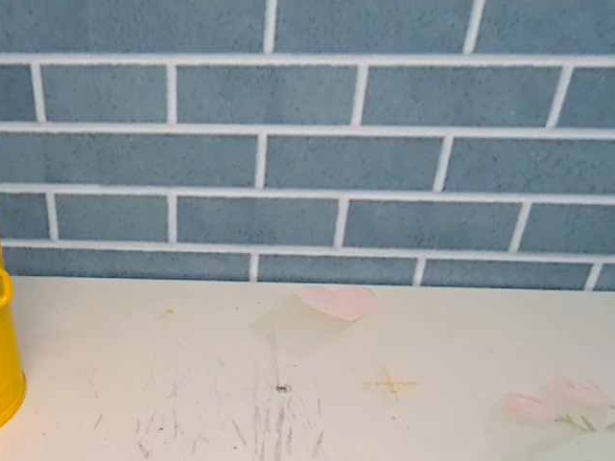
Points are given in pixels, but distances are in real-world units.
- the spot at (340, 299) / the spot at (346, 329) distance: 36 mm
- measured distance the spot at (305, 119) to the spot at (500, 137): 131 mm
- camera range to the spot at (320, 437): 316 mm
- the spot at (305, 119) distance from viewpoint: 460 mm
